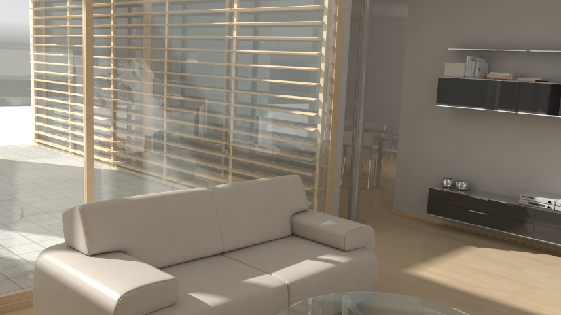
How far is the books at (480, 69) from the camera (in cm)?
602.8
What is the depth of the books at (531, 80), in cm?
566.7
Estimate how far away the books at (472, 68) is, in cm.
608.4
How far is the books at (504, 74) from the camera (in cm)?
584.3
